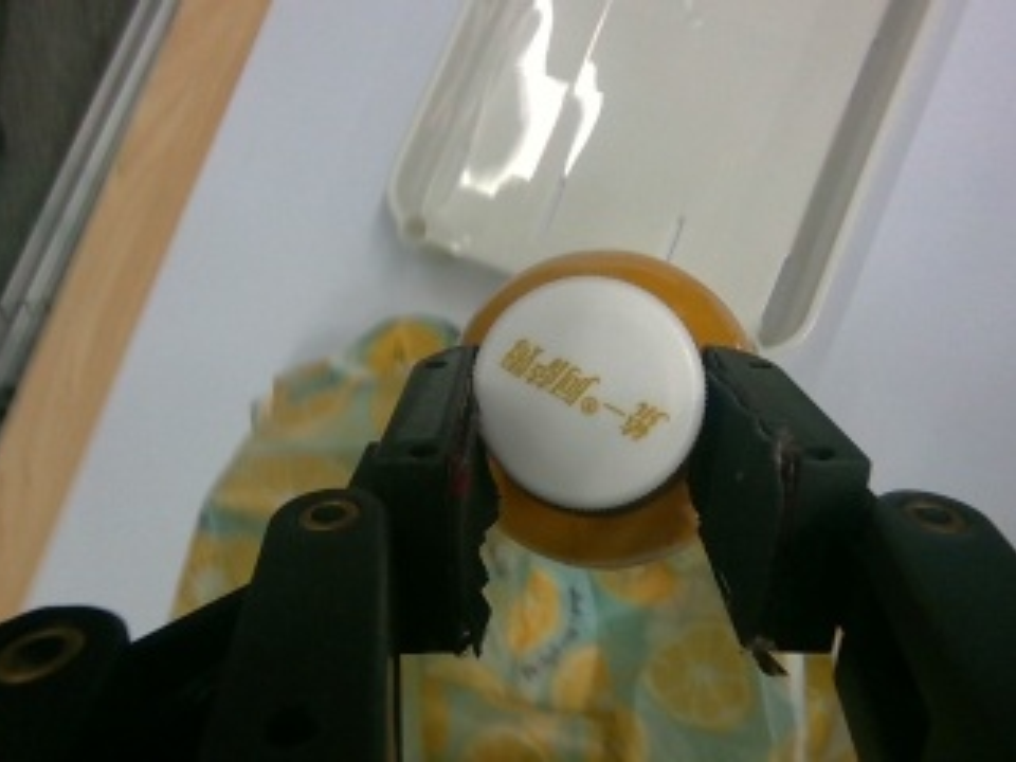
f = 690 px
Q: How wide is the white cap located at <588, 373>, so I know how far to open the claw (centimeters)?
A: 3.1 cm.
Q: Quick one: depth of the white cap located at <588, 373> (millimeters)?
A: 95 mm.
